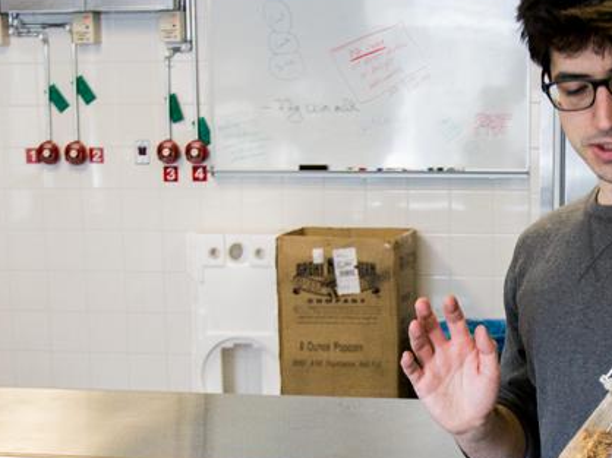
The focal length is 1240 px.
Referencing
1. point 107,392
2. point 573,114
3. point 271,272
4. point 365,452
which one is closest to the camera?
point 573,114

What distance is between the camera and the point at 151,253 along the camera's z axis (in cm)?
569

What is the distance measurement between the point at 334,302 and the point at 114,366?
1406 mm

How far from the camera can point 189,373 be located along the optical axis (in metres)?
5.69

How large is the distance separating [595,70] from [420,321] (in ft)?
1.21

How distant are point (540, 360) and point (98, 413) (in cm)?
128

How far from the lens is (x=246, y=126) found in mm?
5438

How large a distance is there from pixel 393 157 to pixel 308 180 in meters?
0.41

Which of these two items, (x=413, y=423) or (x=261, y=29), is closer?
(x=413, y=423)

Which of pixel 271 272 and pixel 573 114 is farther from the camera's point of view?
pixel 271 272

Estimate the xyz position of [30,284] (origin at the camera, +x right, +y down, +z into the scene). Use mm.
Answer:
(-1283, 261, 5867)

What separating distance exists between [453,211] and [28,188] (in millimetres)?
1973

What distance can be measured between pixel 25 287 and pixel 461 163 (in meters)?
2.14

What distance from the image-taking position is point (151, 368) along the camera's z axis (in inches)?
226

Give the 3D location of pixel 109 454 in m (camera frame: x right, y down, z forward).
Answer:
(-0.34, 0.40, 2.19)

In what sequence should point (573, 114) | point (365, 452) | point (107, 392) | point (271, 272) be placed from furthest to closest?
1. point (271, 272)
2. point (107, 392)
3. point (365, 452)
4. point (573, 114)

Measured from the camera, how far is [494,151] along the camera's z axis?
5.20 meters

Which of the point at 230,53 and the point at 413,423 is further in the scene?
the point at 230,53

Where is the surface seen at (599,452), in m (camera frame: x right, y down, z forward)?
(0.30, 0.23, 1.26)

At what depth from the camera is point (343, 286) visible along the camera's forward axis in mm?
4855

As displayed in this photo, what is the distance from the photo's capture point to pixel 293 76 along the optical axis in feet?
17.5

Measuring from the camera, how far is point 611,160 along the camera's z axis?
1431 mm

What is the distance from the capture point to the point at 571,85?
143cm
